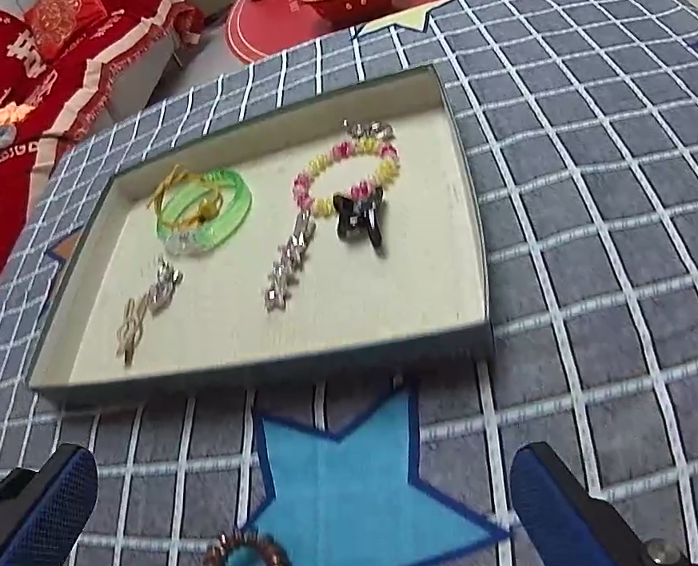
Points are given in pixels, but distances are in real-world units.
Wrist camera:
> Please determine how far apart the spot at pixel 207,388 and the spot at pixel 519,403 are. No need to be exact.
Close to 15 centimeters.
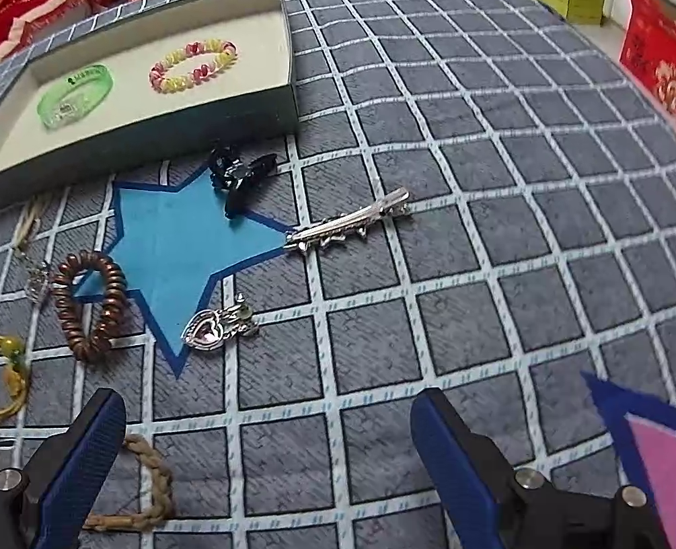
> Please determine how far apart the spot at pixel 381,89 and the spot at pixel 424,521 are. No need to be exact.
Close to 24 centimeters.
